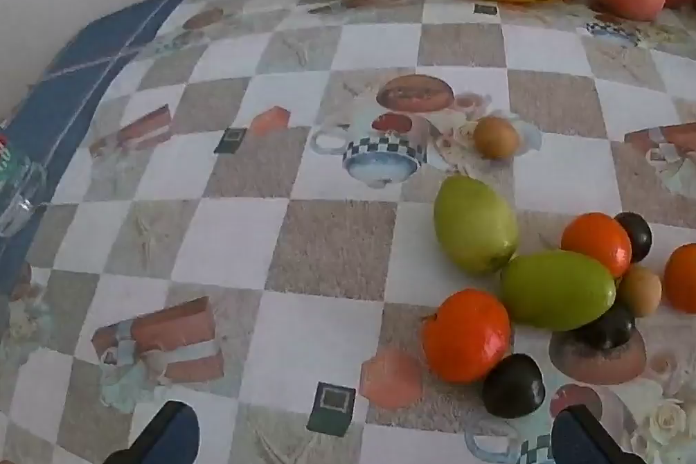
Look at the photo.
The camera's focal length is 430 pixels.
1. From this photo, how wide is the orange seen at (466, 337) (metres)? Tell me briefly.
The estimated width of the orange seen at (466, 337) is 0.039 meters.
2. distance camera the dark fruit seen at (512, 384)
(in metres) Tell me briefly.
The dark fruit seen at (512, 384) appears at a camera distance of 0.162 meters.
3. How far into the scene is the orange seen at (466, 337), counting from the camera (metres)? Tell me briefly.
The camera sees the orange seen at (466, 337) at a depth of 0.164 meters.
